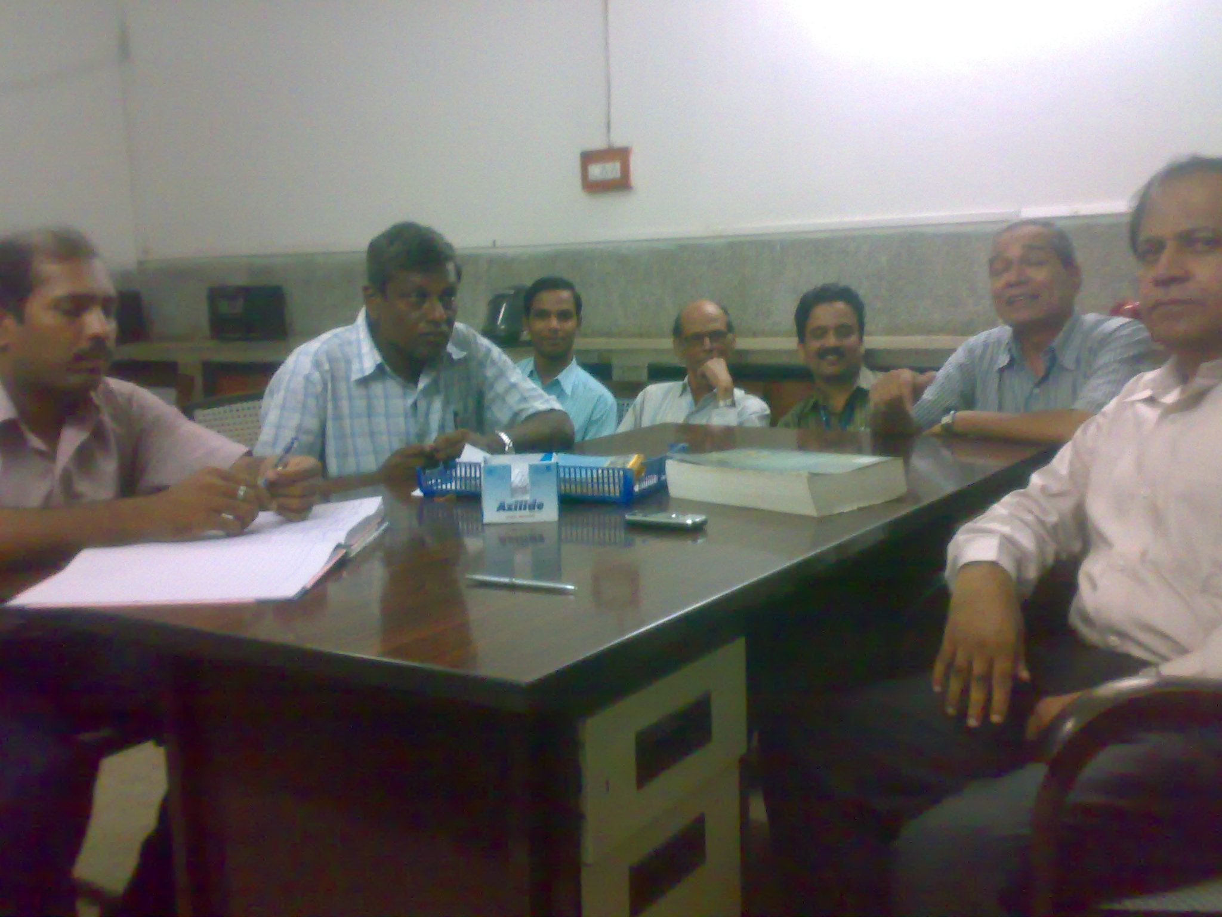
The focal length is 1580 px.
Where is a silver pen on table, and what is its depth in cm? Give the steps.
Position in the image: (521, 583)
Edge pixels: (467, 577), (576, 590)
Span in the image = sqrt((576 - 467)^2 + (590 - 577)^2) = 110 px
True span: about 12.4 cm
Distance from the camera = focal length * true span / span in the image = 1580 * 12.4 / 110 = 178.1 cm
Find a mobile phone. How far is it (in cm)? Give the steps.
Position in the image: (667, 520)
Edge pixels: (623, 517), (706, 521)
Span in the image = sqrt((706 - 623)^2 + (521 - 517)^2) = 83 px
True span: about 10.7 cm
Distance from the camera = focal length * true span / span in the image = 1580 * 10.7 / 83 = 203.7 cm
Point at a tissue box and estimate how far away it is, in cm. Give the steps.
Position in the image: (521, 488)
Edge pixels: (483, 489), (558, 487)
Span in the image = sqrt((558 - 483)^2 + (489 - 487)^2) = 75 px
True span: about 10.1 cm
Distance from the camera = focal length * true span / span in the image = 1580 * 10.1 / 75 = 212.8 cm
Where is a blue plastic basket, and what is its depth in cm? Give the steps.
Position in the image: (567, 482)
Edge pixels: (416, 477), (665, 482)
Span in the image = sqrt((665 - 416)^2 + (482 - 477)^2) = 249 px
True span: about 35.0 cm
Distance from the camera = focal length * true span / span in the image = 1580 * 35.0 / 249 = 222.1 cm
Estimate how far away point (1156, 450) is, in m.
2.021
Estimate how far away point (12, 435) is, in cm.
217.2
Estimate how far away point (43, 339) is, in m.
2.158
